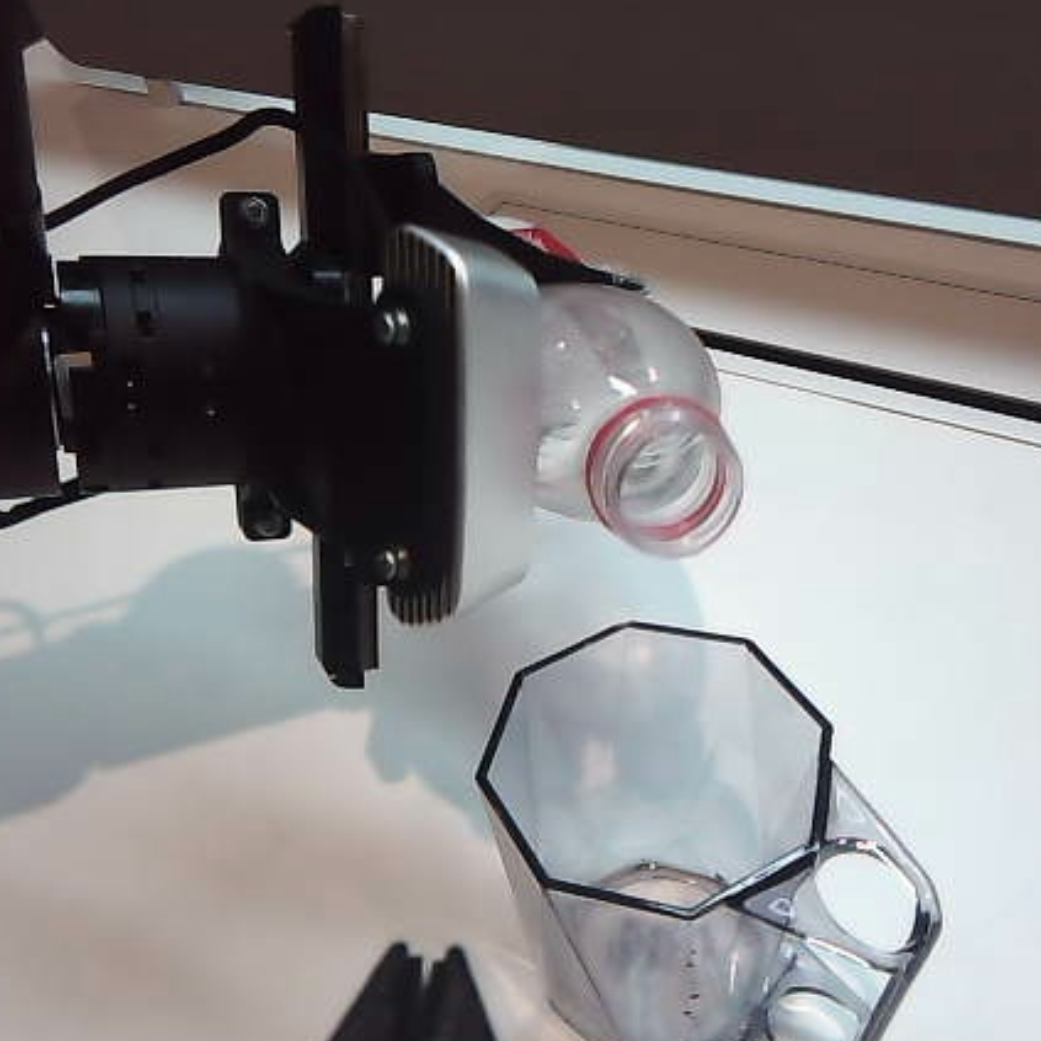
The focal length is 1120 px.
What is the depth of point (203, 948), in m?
0.341
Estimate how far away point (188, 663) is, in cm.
42.5
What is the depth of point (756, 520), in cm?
45.6
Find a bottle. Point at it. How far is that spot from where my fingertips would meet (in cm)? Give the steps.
Where the fingertips would meet: at (431, 995), depth ≈ 9.6 cm
Bottle: at (638, 458), depth ≈ 23.6 cm
Forward = object depth - fingertip depth = 23.6 - 9.6 = 14.0 cm
Right of the fingertips ≈ 3.1 cm
Down from the fingertips ≈ -5.8 cm
Total distance = √(forward² + right² + down²) = √(14.0² + 3.1² + (-5.8)²) = 15.5 cm
